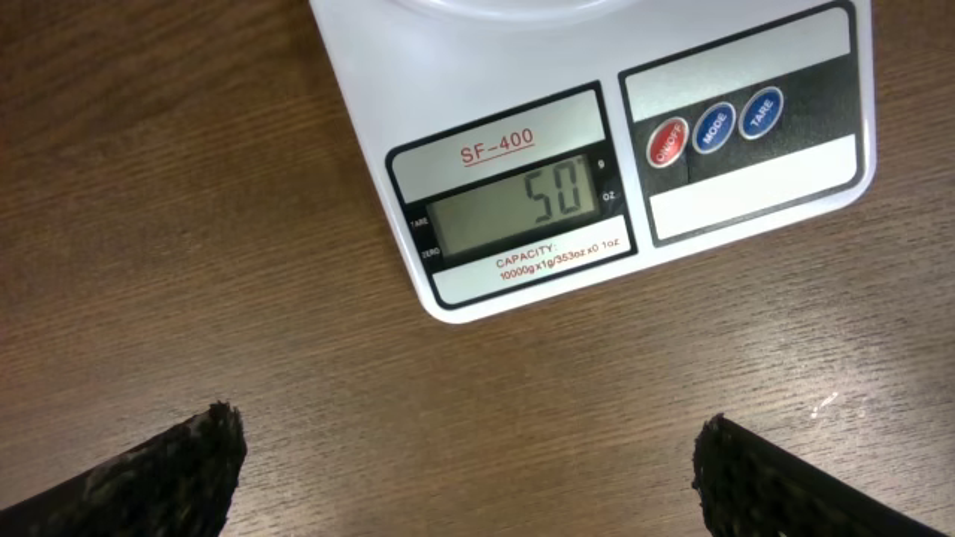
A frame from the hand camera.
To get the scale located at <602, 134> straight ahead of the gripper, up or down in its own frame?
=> Up.
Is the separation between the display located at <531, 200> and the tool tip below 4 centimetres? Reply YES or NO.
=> NO.
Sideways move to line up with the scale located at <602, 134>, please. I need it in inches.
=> Right by 1.5 inches.
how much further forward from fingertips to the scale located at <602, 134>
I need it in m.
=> 0.080 metres.
